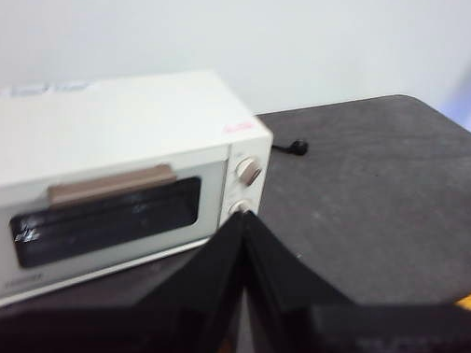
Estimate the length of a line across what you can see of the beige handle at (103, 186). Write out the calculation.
Actual span ≈ 13.1 cm
Edges: (48, 198), (173, 173)
Span in the image = √((173 − 48)² + (198 − 173)²) = 127 px
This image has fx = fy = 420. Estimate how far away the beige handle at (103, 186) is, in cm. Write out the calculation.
Distance = focal length × actual span / span in the image = 420 × 13.1 / 127 = 43.3 cm
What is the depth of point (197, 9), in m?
0.800
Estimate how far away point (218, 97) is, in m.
0.620
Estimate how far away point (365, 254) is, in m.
0.679
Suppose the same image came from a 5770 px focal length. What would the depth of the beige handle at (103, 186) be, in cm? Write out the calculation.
Distance = focal length × actual span / span in the image = 5770 × 13.1 / 127 = 595.2 cm
